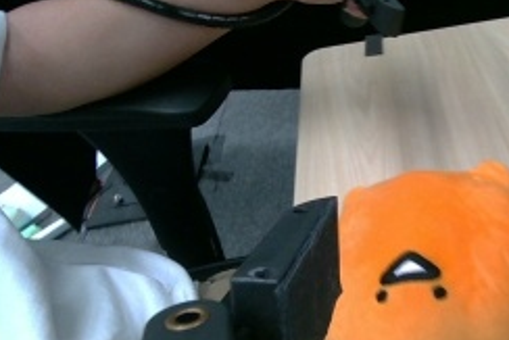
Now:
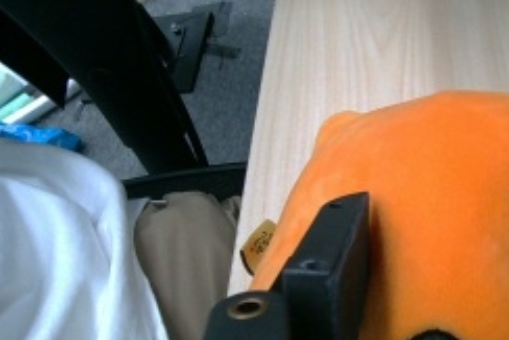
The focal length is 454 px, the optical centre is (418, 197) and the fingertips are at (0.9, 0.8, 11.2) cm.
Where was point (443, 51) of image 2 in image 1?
[408, 159]
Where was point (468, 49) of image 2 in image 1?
[423, 156]
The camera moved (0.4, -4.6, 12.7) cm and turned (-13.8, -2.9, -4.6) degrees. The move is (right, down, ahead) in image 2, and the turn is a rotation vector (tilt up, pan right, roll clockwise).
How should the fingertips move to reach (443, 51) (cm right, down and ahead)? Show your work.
In image 1: (408, 159)
Lens distortion: small
Without the rotation = (408, 159) rotated by (13.8, 2.9, 4.6) degrees = (439, 45)
Parallax in y = 45 - 51 = -6 px, too small to triangulate
Depth ≈ 25.1 cm
Right of the camera = (x - centre x) * depth / focal length = (443 - 418) * 25.1 / 454 = 1.4 cm
Down from the camera = (y - centre y) * depth / focal length = (51 - 197) * 25.1 / 454 = -8.1 cm
From the fingertips = (right, down, depth) - fingertips = (1.4, -8.1, 25.1) - (0.9, 0.8, 11.2) = (0.5, -8.9, 13.9) cm
Between the fingers? no
